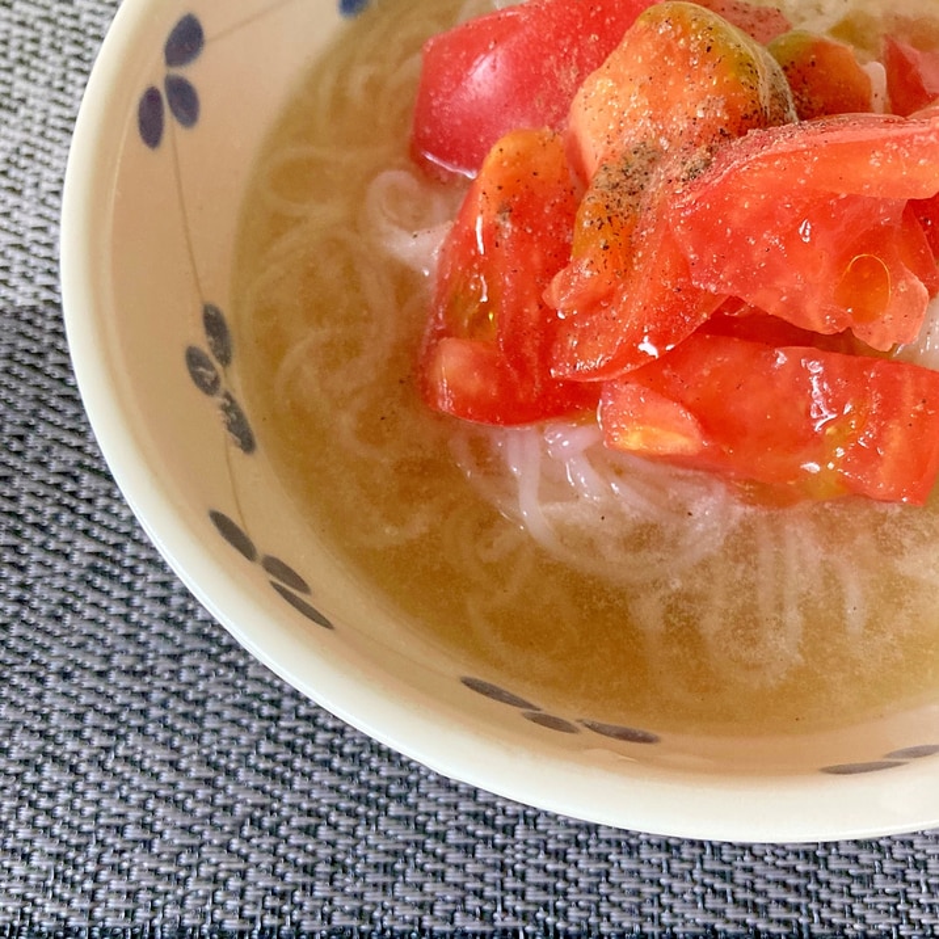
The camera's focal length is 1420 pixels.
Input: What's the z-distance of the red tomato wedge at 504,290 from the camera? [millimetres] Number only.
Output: 217
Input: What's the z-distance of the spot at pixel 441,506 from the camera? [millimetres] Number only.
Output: 221
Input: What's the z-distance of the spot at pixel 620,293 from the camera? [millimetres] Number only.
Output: 206
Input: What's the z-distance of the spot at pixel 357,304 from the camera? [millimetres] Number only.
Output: 234
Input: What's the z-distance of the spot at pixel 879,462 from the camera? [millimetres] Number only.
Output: 210
